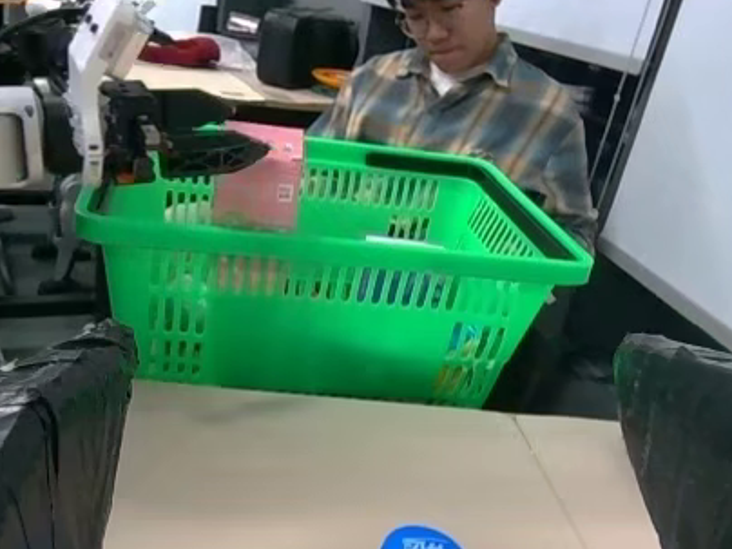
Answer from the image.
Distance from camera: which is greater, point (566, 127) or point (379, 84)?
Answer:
point (379, 84)
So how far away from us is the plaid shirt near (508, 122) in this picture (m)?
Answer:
around 1.22 metres
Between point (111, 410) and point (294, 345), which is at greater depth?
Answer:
point (294, 345)
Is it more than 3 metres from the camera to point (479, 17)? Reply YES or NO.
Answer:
NO
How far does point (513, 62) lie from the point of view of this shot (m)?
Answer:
around 1.27 metres
